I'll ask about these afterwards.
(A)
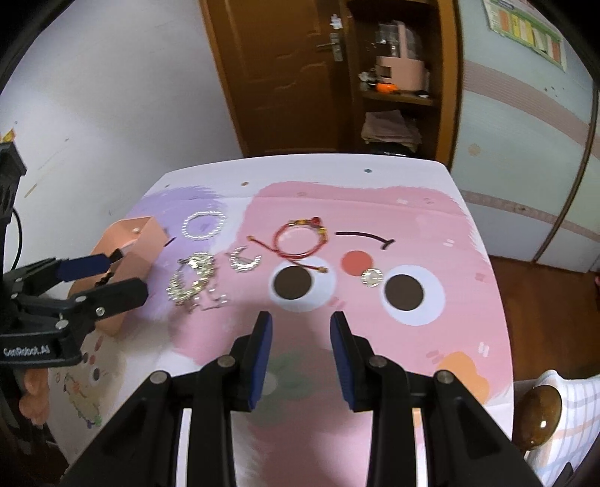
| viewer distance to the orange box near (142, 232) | 10.3 inches |
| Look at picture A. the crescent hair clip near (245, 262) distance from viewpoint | 10.2 inches |
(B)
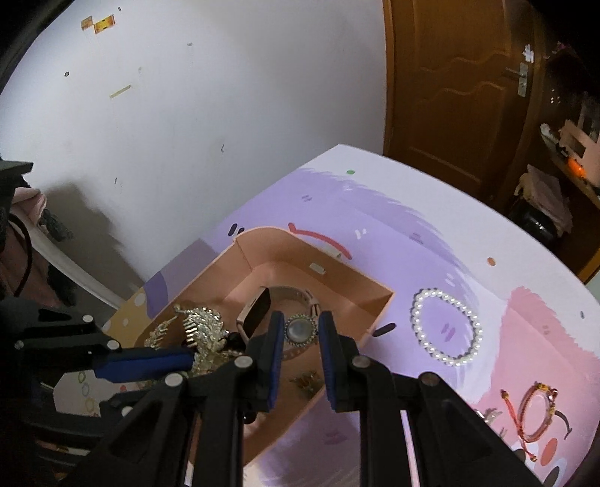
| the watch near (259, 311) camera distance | 7.0 inches |
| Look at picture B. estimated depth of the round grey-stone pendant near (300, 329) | 4.8 inches |
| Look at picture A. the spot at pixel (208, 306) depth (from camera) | 8.9 inches |
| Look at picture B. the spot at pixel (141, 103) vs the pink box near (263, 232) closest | the pink box near (263, 232) |
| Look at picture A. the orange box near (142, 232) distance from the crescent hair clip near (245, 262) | 6.3 inches |
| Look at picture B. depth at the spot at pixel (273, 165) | 35.4 inches |
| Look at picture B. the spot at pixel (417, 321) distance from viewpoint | 6.8 inches |
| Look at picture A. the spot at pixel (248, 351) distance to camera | 3.2 inches |
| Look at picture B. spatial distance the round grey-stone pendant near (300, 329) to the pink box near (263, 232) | 4.0 inches |
